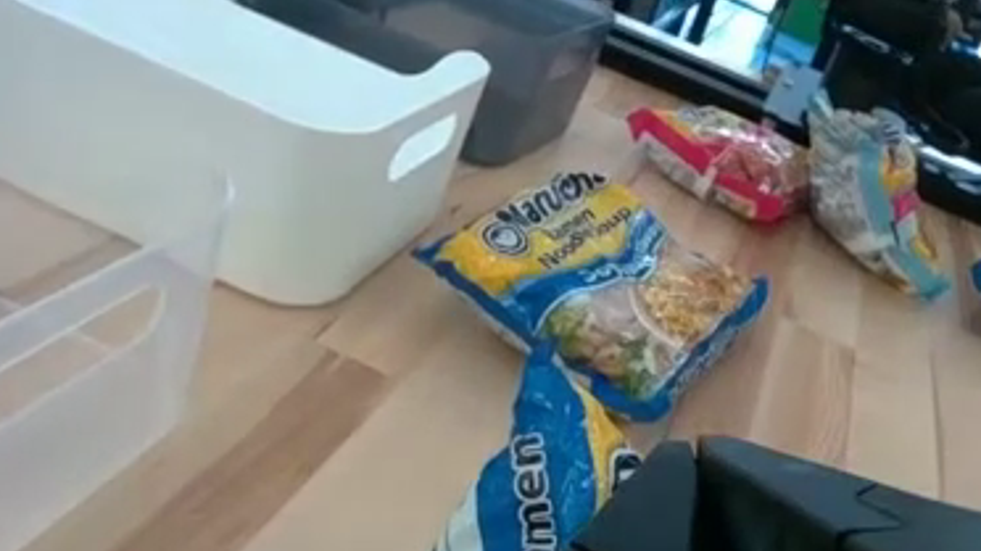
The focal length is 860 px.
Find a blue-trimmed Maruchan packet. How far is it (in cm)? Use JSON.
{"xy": [565, 264], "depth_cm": 36.4}
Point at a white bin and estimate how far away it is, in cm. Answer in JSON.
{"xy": [114, 72], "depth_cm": 29.5}
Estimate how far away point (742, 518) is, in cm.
8.1
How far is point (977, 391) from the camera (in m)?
0.473
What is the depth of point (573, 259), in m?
0.370
